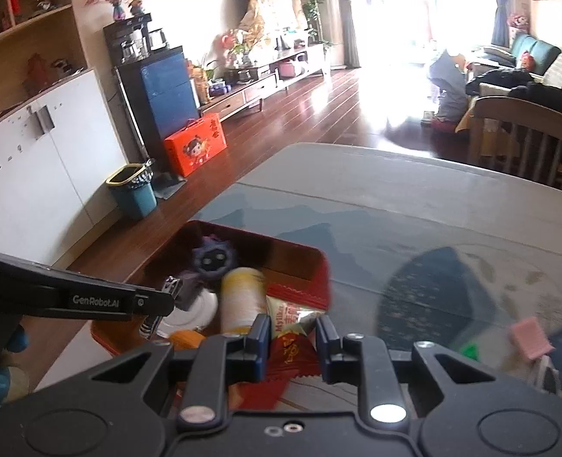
**From the camera's point of view, which is nearer: pixel [54, 51] or pixel [431, 123]? Reply in plain English.**
I'd say pixel [54, 51].

**Identify the one closer to the camera: pixel [96, 111] or pixel [380, 39]. Reply in plain English.**
The closer one is pixel [96, 111].

**What's the depth of pixel [47, 204] in this frame? Reply in plain English.**
About 148 centimetres from the camera.

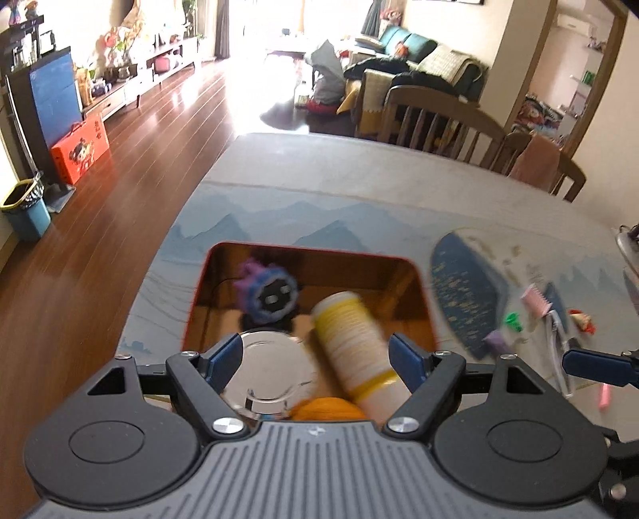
**From the camera's point of view, which is nearer: pixel [430, 29] or pixel [522, 405]? Reply in plain English.**
I'd say pixel [522, 405].

**Identify the one closer to the camera: pixel [234, 450] or pixel [175, 271]. Reply in plain English.**
The closer one is pixel [234, 450].

**What's the depth of pixel [305, 96] in this frame? Reply in plain English.**
About 236 centimetres from the camera.

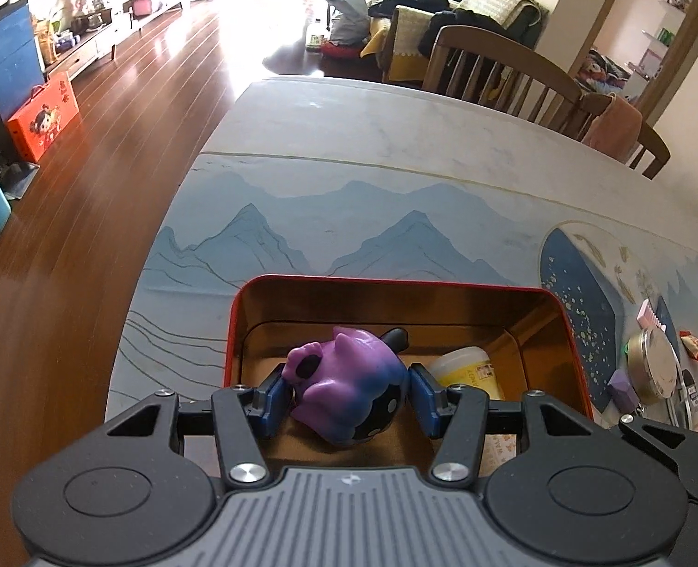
**From the camera's point of view, which is nearer: pixel [175, 39] or pixel [431, 82]? Reply in plain English.**
I'd say pixel [431, 82].

**Identify the one closer to the camera: pixel [354, 1] or pixel [619, 107]. Reply in plain English.**
The closer one is pixel [619, 107].

**What's the depth of pixel [302, 439] in this frame? Reply in plain English.**
About 18 centimetres from the camera.

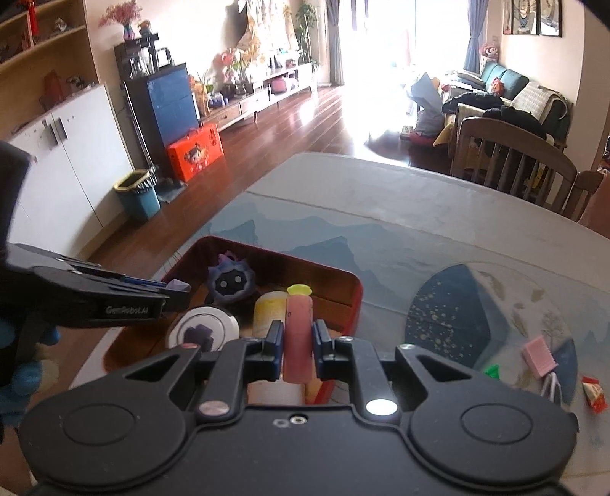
**From the camera's point of view, which is nearer: pixel [344, 97] or pixel [283, 47]? Reply in plain English.**
I'd say pixel [283, 47].

**Identify the one closer to the camera: pixel [392, 256] or pixel [412, 111]. Reply in plain English.**
The closer one is pixel [392, 256].

**What's the depth of pixel [348, 124] in this frame? Reply in plain English.**
About 273 centimetres from the camera.

